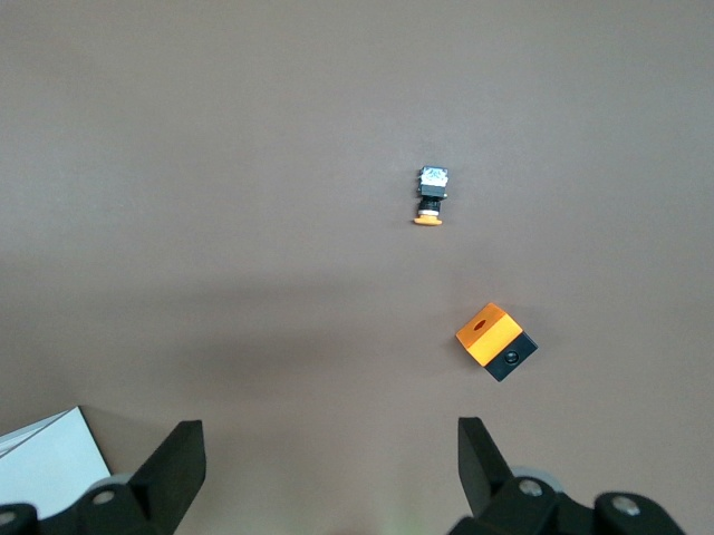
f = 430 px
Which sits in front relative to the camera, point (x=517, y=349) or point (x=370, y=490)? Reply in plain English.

Looks like point (x=517, y=349).

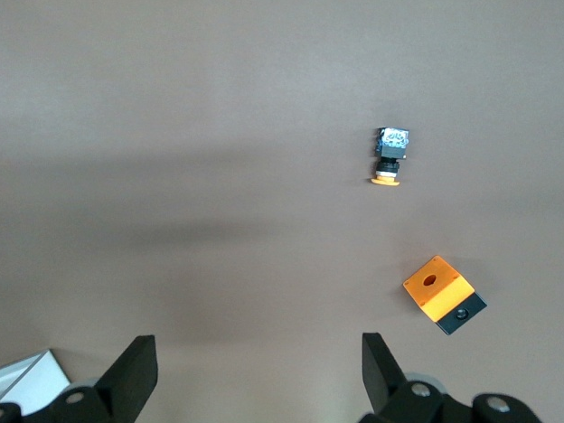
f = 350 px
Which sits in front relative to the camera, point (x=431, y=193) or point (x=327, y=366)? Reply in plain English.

Looks like point (x=431, y=193).

